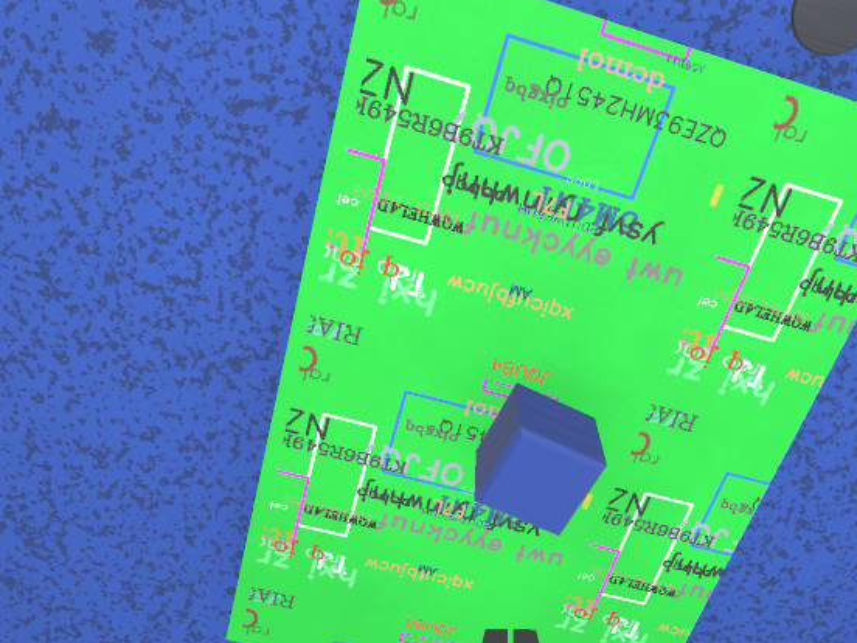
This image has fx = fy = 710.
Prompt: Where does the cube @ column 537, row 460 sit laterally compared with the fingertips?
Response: right: 0.7 centimeters

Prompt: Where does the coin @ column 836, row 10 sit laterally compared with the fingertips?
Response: right: 7.6 centimeters

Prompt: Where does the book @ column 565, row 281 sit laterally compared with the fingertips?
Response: right: 1.4 centimeters

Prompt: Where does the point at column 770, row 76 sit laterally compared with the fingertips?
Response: right: 6.0 centimeters

